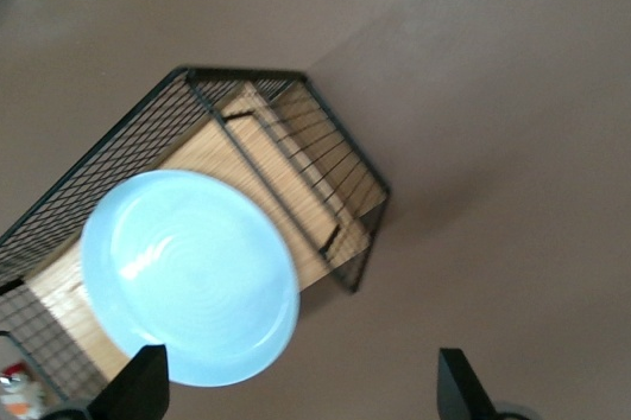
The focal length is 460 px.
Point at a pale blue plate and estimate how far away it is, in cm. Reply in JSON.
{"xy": [188, 271], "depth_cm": 32.6}
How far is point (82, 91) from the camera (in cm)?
53.4
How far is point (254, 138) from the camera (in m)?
0.325
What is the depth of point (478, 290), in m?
0.497
